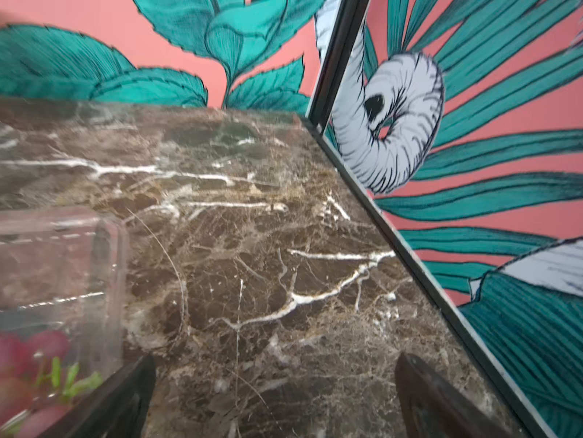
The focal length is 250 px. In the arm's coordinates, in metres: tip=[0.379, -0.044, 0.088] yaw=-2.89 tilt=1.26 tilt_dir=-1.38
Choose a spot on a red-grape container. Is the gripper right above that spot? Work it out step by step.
Red-grape container: at (29, 269)
Going straight down, the gripper lands at: (250, 411)
Offset right in the picture: about -0.167 m
Offset up in the picture: about 0.071 m
Picture right, in the arm's axes = (cos(yaw), sin(yaw)) = (cos(-2.89), sin(-2.89)) = (-0.969, -0.249)
Picture up, in the arm's axes = (-sin(yaw), cos(yaw)) = (0.249, -0.969)
Move = offset right * picture right + offset up * picture up = -0.167 * (-0.969, -0.249) + 0.071 * (0.249, -0.969) = (0.180, -0.027) m
Target = tip + move = (0.379, -0.044) + (0.180, -0.027) = (0.559, -0.071) m
Length of the move = sqrt(0.180^2 + (-0.027)^2) = 0.182 m
Lined up (within 0.02 m)? 0.182 >= 0.02, so no
